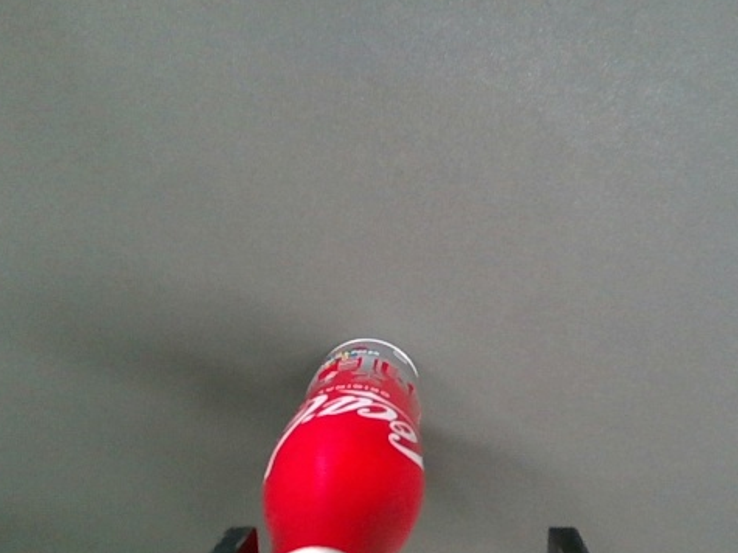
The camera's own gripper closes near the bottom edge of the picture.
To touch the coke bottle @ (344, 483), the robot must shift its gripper 1 centimetre to the left, 2 centimetres up and 0 centimetres back.
